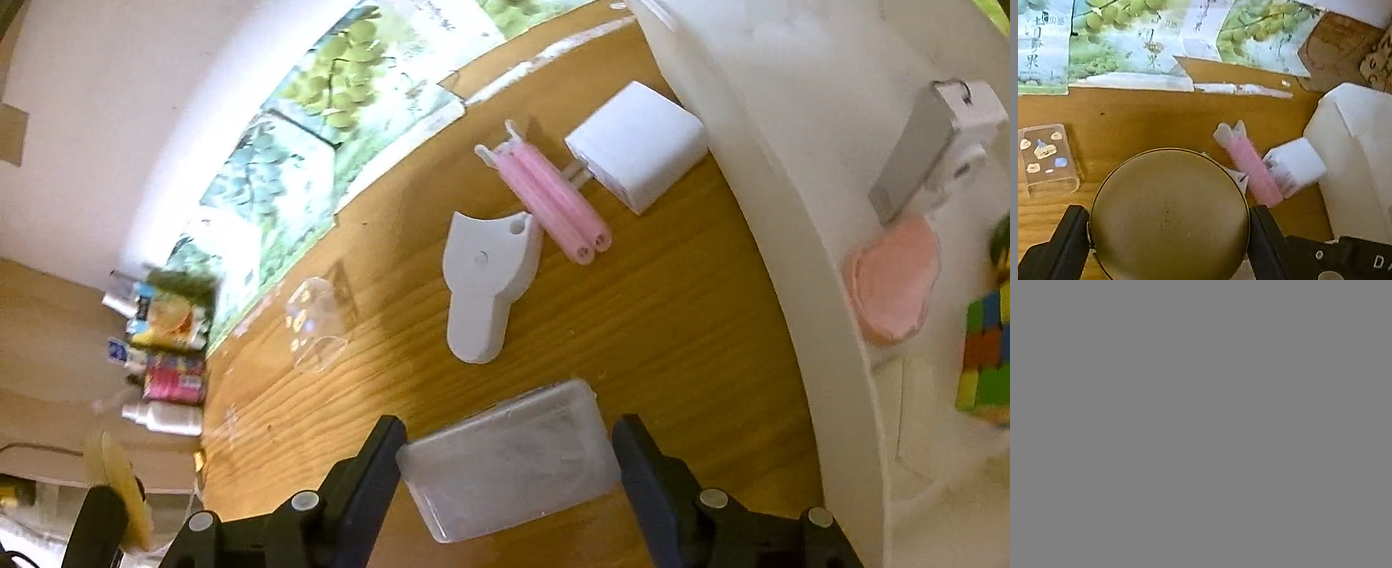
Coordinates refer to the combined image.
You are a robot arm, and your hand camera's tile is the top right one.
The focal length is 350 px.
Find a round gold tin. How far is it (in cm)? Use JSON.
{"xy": [1168, 224], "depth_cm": 10.5}
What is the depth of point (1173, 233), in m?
0.104
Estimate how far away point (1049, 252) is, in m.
0.086
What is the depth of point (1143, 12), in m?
0.439
